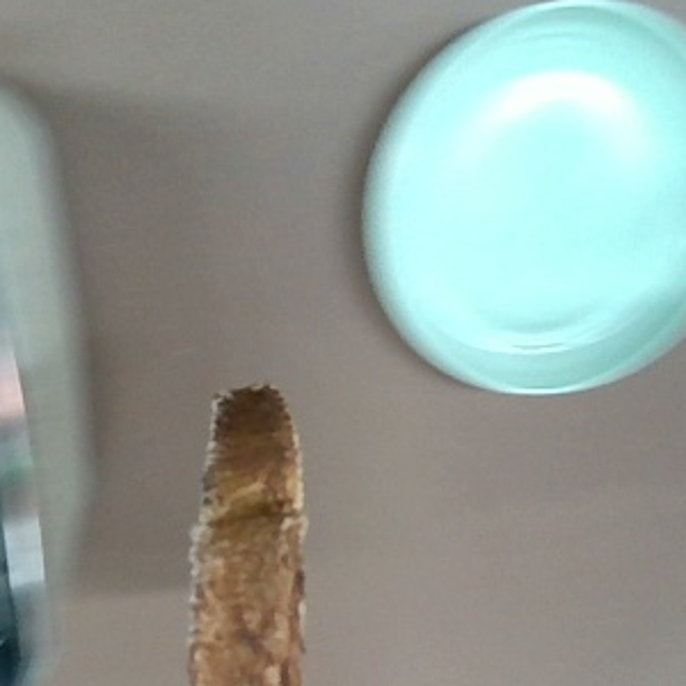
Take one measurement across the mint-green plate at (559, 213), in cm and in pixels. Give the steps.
Physical size ≈ 19.9 cm
Edge pixels: (560, 3), (560, 392)
Apparent size = 392 − 3 = 389 px
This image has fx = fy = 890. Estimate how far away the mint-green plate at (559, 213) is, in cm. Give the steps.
Distance from the camera = focal length × physical size / apparent size = 890 × 19.9 / 389 = 45.5 cm
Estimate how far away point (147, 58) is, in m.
0.426
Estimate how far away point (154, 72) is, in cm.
42.9
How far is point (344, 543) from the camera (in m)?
0.550
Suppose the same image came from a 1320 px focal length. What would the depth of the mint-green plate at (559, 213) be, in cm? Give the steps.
Distance from the camera = focal length × physical size / apparent size = 1320 × 19.9 / 389 = 67.5 cm
